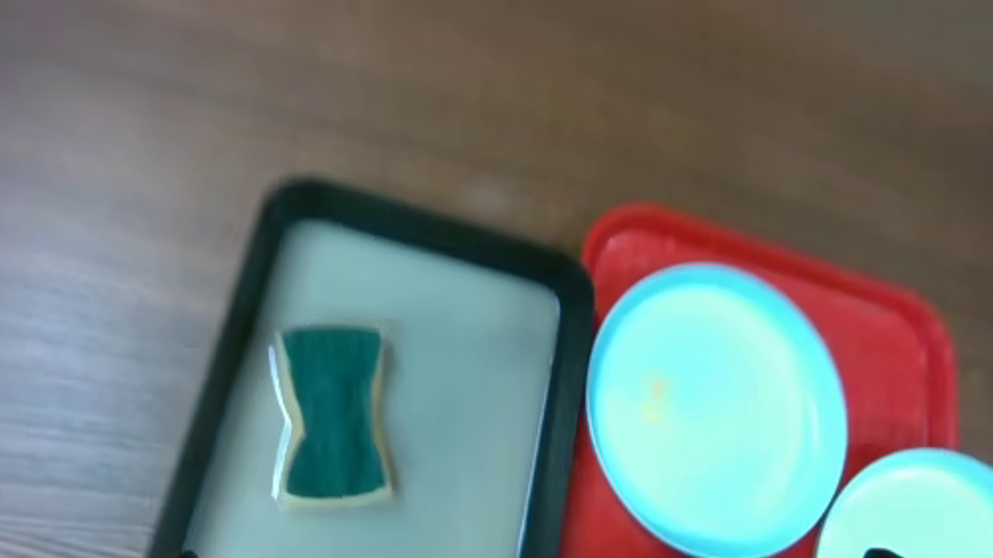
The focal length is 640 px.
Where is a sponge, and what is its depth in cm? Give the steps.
Position in the image: (327, 357)
Endpoints: (329, 327), (332, 503)
Apparent span = √((332 − 329)² + (503 − 327)²) = 176 px
True span ≈ 8.8 cm
Depth = focal length × true span / apparent span = 640 × 8.8 / 176 = 32.0 cm
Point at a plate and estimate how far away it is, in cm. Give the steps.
Position in the image: (715, 408)
Endpoints: (716, 266), (716, 557)
Apparent span = 557 − 266 = 291 px
True span ≈ 18.7 cm
Depth = focal length × true span / apparent span = 640 × 18.7 / 291 = 41.1 cm
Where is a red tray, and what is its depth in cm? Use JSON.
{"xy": [881, 329], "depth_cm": 47.8}
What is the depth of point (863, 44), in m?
0.562
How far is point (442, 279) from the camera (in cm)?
38.5
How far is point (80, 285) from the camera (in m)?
0.331
